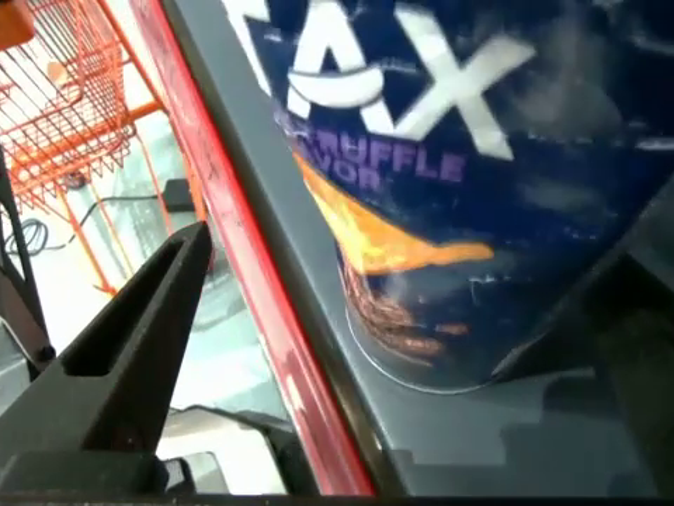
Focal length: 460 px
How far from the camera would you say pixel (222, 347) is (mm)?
Around 1192 mm
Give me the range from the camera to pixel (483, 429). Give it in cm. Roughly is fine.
Around 16 cm
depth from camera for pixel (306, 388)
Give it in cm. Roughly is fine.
Around 18 cm
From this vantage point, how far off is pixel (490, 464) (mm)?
Around 158 mm
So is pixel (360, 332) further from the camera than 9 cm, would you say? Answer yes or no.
Yes
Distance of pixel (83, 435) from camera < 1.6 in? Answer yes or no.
No
